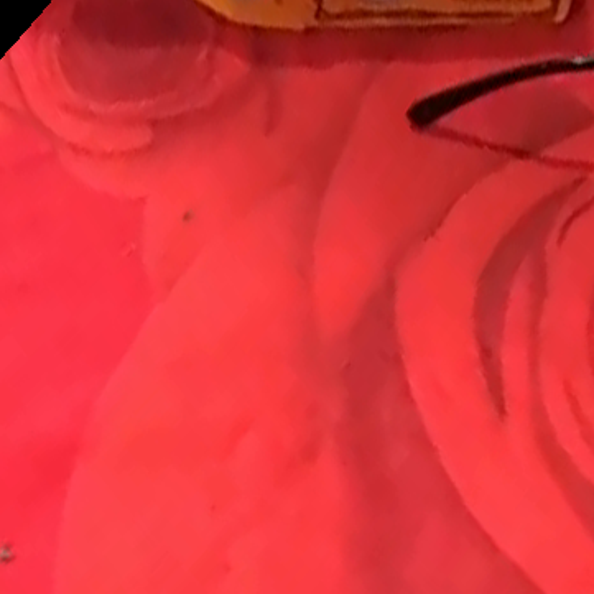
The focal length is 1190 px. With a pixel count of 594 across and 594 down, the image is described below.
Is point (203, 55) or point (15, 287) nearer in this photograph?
point (15, 287)

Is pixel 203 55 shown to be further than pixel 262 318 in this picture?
Yes

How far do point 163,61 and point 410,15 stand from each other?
7.4 cm

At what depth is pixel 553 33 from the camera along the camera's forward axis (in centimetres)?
35.7

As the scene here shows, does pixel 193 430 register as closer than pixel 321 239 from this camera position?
Yes

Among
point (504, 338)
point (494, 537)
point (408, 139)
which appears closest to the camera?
point (494, 537)

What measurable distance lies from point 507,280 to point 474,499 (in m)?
0.06

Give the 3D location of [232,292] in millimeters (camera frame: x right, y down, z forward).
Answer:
(-16, -1, 298)

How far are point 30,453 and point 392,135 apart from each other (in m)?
0.13

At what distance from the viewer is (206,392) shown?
282 millimetres

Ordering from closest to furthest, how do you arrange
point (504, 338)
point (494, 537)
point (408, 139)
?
point (494, 537), point (504, 338), point (408, 139)

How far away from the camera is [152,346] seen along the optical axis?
29.0cm

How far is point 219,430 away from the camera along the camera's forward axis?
277 mm

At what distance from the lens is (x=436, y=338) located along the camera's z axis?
28.9 cm

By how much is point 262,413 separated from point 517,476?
0.199 feet

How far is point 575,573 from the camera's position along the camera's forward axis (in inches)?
9.98

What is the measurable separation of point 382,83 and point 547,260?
0.08m

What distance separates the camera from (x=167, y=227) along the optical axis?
310 mm

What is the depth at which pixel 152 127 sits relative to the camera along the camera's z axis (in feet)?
1.08

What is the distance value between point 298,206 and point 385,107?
4.4 centimetres

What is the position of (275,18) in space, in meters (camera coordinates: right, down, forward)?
(-0.006, -0.080, 0.353)

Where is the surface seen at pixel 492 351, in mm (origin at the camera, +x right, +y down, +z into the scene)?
(47, 13, 288)

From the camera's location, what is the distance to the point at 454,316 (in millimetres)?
293
